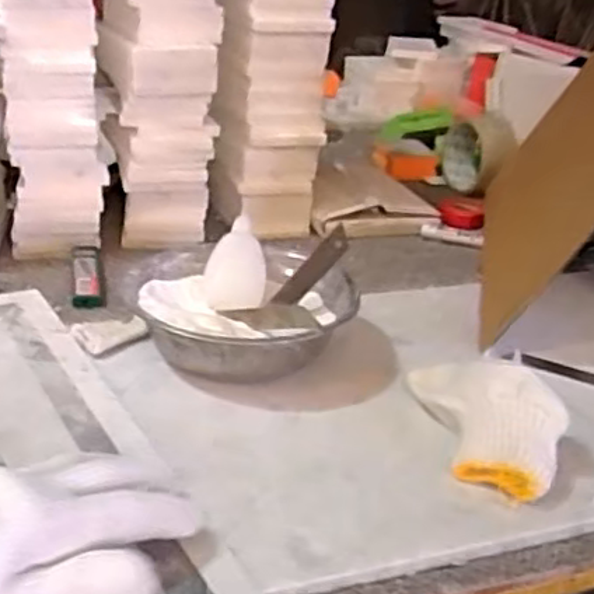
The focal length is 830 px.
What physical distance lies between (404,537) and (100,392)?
0.711 feet

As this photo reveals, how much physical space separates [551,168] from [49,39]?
0.51 m

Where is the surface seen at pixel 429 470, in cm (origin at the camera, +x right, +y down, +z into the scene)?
(7.9, 10.4, 49.8)

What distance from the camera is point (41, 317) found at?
0.62 m

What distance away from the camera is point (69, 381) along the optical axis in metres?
0.53

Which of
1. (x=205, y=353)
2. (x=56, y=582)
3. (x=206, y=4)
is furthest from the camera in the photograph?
(x=206, y=4)

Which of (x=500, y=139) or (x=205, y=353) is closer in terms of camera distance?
(x=205, y=353)

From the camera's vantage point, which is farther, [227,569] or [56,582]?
[227,569]

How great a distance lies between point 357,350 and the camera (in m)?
0.62

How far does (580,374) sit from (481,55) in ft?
2.90

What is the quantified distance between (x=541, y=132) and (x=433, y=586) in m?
0.65

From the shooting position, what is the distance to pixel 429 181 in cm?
106.6

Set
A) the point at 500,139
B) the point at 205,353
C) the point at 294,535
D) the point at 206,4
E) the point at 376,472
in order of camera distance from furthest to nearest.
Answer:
the point at 500,139, the point at 206,4, the point at 205,353, the point at 376,472, the point at 294,535

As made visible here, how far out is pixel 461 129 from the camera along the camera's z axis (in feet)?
3.53

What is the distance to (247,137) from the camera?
0.81 metres

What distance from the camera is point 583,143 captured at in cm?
85.7

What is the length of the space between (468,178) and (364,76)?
0.40 metres

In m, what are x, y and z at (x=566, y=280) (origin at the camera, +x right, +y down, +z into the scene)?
(0.250, -0.014, 0.799)

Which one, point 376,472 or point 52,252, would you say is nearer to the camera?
point 376,472

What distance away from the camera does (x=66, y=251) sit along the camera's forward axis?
2.517 feet

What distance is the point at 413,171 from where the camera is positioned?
1049 mm

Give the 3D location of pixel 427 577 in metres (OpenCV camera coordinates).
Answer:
(0.067, 0.144, 0.423)

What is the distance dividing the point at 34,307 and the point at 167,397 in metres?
0.16
